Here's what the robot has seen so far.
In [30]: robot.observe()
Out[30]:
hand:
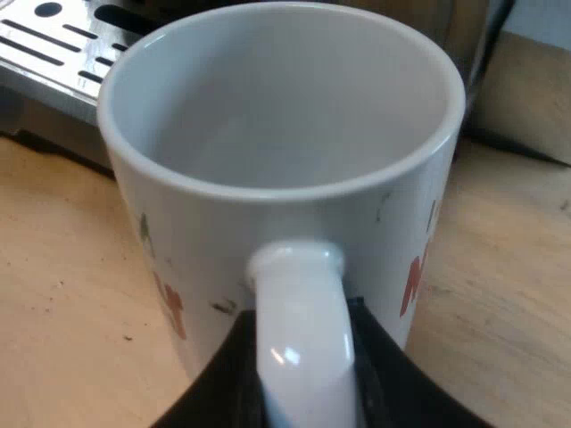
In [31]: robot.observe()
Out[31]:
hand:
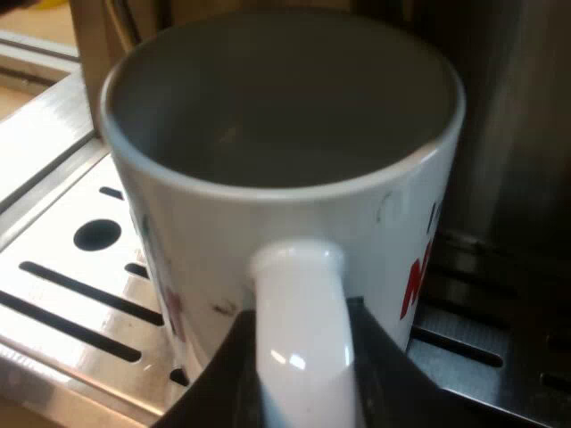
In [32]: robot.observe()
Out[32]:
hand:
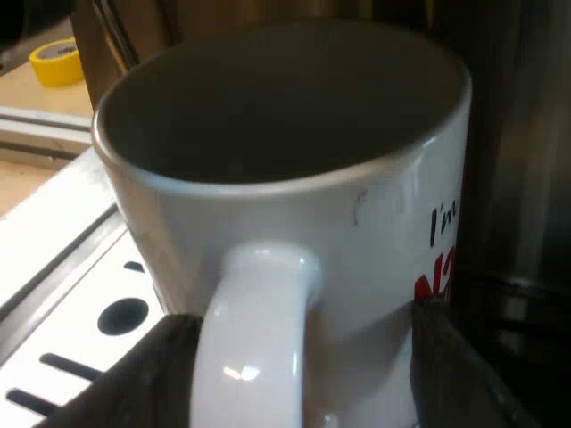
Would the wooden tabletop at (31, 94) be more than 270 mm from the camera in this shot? yes
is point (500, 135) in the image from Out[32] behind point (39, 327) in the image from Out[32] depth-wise no
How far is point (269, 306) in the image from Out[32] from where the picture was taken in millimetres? 96 mm
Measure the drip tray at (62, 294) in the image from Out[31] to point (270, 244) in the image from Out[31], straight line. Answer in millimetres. 132 mm
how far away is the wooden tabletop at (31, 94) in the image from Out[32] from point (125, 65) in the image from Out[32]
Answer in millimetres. 375 mm
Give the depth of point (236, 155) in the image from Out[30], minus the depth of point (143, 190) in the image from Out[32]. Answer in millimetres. 70 mm
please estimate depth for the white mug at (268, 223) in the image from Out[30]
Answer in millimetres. 102 mm
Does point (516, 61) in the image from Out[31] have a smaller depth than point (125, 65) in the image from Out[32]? yes
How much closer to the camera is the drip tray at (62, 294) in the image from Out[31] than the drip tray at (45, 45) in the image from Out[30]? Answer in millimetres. 147 mm
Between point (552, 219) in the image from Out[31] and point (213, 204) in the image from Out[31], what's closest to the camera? point (213, 204) in the image from Out[31]
